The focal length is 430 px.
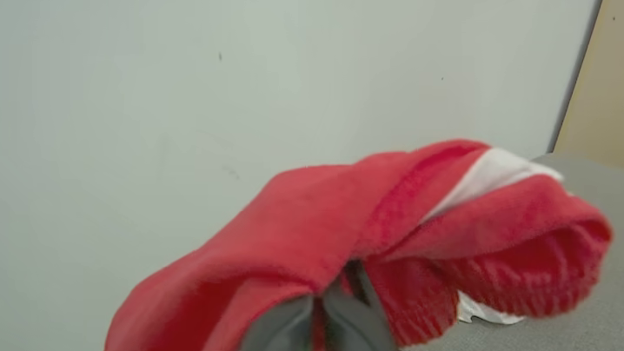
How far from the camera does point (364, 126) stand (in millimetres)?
832

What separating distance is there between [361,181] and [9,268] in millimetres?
508

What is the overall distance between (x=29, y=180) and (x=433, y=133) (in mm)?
827

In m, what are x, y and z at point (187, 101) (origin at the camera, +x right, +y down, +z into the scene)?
(-0.162, -0.096, 0.558)

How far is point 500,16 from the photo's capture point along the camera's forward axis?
3.419 ft

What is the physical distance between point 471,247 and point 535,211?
17mm

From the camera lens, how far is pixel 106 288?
0.550 m

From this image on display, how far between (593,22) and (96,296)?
170.3 centimetres

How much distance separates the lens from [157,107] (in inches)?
20.88

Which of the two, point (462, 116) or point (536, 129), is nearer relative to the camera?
point (462, 116)

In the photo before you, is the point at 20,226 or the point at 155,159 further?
the point at 155,159

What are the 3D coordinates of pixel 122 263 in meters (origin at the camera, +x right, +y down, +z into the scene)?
(-0.255, 0.118, 0.556)

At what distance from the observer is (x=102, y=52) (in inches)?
18.40

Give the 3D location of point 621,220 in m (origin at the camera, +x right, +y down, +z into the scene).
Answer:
(0.554, 0.080, 0.747)

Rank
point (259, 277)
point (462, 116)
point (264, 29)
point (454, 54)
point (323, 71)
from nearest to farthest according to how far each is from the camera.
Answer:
point (259, 277), point (264, 29), point (323, 71), point (454, 54), point (462, 116)

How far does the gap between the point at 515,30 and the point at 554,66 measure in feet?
1.243

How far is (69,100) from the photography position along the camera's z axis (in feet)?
1.501

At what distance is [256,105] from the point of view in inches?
25.07

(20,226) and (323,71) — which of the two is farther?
(323,71)

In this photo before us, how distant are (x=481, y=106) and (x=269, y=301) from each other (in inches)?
46.06

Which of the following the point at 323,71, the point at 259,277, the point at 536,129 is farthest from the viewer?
the point at 536,129

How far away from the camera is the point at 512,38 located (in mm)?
1130

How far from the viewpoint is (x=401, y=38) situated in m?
0.823
